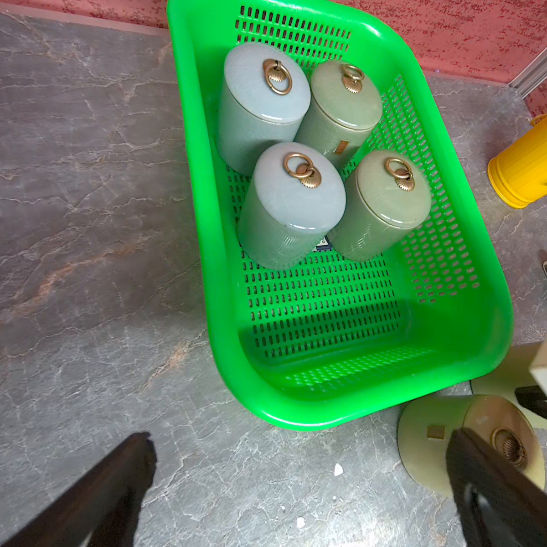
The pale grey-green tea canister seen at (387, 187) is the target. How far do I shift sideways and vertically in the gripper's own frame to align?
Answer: It's 7.8 centimetres to the right and 2.7 centimetres up in the gripper's frame.
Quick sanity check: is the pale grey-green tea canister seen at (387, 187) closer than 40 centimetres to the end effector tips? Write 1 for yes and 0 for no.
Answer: 1
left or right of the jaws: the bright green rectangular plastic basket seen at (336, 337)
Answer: The answer is right.
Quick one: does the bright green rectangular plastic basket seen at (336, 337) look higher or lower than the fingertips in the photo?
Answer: In the photo, the bright green rectangular plastic basket seen at (336, 337) appears higher than the fingertips.
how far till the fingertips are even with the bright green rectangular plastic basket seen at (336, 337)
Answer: 18.8 centimetres from the fingertips.
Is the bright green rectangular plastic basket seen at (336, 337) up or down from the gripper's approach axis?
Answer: Shift down.
